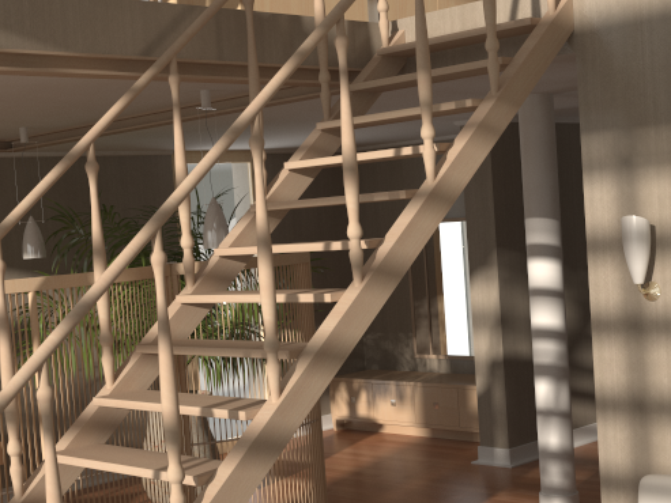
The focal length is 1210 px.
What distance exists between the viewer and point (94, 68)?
4723mm

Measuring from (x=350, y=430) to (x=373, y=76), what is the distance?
516 centimetres

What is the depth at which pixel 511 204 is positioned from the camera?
27.6 ft

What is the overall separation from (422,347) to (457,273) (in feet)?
2.46

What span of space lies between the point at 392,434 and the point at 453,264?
148 centimetres

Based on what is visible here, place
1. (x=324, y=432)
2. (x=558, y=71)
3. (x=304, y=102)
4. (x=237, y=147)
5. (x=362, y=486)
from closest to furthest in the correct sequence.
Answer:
1. (x=558, y=71)
2. (x=304, y=102)
3. (x=362, y=486)
4. (x=237, y=147)
5. (x=324, y=432)

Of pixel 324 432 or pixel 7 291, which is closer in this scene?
pixel 7 291

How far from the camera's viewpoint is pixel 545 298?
6815 millimetres

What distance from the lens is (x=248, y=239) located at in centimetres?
500

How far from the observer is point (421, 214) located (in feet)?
14.3

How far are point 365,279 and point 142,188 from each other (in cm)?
517

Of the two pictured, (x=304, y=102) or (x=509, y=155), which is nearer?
(x=304, y=102)

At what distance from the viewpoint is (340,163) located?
5003 mm

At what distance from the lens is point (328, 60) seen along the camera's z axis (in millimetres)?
5569

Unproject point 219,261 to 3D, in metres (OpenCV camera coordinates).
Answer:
(-0.47, 0.04, 4.89)

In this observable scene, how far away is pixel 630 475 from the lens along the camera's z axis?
502 cm

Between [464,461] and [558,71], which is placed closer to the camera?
[558,71]

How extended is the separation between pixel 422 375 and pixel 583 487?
255 centimetres

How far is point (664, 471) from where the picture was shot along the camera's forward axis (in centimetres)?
491

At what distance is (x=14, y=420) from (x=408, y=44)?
2446mm

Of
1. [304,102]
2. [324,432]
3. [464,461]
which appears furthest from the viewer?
[324,432]

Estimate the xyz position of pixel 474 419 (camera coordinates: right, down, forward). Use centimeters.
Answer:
(106, 128, 914)

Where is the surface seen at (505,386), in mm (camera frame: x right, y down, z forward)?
(1172, 934, 8296)
